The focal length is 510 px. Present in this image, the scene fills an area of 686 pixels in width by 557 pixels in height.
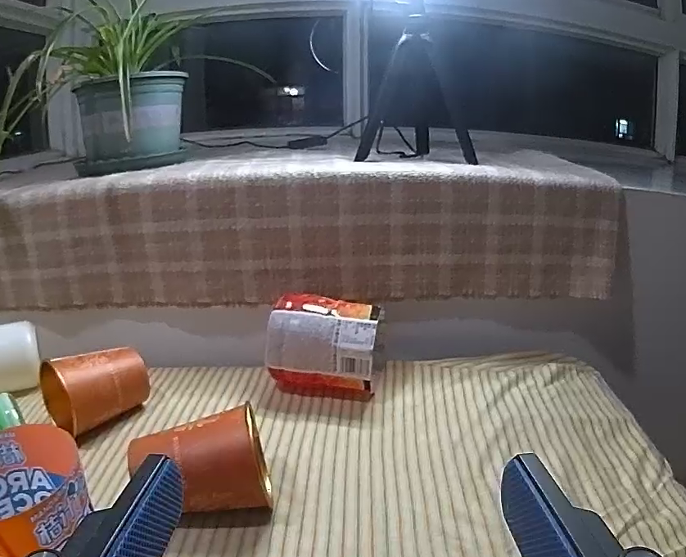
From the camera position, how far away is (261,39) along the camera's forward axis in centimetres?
112.2

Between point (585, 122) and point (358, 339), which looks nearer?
point (358, 339)

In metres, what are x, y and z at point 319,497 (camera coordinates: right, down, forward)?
(-0.016, 0.147, 0.316)

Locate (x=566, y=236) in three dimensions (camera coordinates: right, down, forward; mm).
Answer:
(227, -46, 480)

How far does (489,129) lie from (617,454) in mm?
1022

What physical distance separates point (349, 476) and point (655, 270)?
42.2 cm

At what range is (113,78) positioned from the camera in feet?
1.63

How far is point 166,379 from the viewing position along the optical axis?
0.47 m

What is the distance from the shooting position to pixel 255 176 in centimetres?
45.9

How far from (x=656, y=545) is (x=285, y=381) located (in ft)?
1.08

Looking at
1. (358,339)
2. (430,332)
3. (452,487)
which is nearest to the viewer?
(452,487)

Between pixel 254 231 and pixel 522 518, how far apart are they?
16.02 inches

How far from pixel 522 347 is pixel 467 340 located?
6.8 cm

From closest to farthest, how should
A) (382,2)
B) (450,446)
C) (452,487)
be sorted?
(452,487), (450,446), (382,2)

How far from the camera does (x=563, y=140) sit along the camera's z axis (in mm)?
1210

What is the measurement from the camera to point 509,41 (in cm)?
113.4

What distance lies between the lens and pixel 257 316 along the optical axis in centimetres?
49.8

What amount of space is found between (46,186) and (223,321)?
24.6 cm

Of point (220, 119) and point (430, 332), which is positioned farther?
point (220, 119)

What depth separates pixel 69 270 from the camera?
47.5 centimetres

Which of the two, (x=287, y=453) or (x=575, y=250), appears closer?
(x=287, y=453)

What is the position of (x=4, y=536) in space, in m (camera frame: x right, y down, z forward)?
(-0.122, 0.089, 0.132)

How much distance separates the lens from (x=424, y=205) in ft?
1.54
